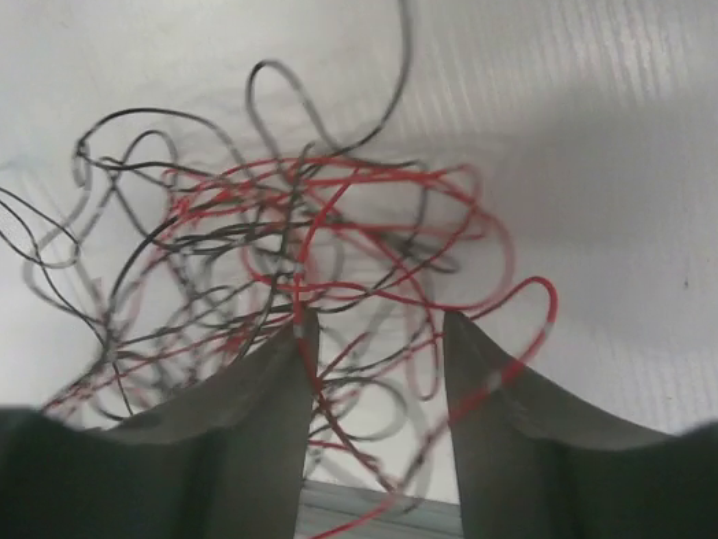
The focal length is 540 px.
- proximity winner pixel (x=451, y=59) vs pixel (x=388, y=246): Pixel (x=451, y=59).
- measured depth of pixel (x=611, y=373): 16.1 centimetres.
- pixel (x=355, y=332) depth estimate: 21.4 centimetres.
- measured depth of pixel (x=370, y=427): 23.1 centimetres.
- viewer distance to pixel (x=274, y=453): 8.7 centimetres.
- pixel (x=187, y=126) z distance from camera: 22.6 centimetres.
